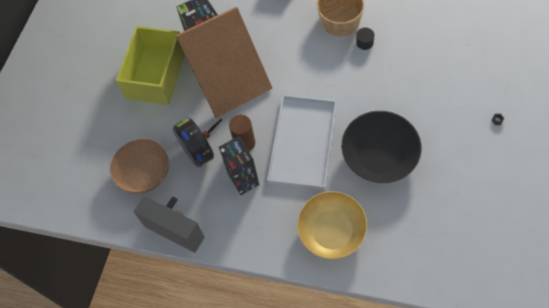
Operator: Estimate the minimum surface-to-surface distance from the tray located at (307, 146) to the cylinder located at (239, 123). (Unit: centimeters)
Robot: 3.4
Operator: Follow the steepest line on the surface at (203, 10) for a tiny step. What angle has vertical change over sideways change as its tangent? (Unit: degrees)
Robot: 0
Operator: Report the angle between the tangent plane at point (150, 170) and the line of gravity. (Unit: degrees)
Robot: 90
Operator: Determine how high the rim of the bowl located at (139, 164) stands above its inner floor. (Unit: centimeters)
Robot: 2.6
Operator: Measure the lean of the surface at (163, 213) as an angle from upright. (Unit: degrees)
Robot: 90
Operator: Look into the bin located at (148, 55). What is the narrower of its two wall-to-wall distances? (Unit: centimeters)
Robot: 7.5
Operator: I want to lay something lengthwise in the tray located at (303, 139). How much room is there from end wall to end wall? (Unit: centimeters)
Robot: 16.5
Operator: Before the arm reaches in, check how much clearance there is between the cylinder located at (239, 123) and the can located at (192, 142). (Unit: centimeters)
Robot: 4.1
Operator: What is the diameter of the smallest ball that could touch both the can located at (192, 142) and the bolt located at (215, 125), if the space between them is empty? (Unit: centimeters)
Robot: 0.9
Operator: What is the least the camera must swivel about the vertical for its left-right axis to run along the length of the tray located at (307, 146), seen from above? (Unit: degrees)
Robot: 81
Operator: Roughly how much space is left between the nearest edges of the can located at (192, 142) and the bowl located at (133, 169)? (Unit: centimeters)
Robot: 2.8
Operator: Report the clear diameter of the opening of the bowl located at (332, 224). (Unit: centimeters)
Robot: 11.1
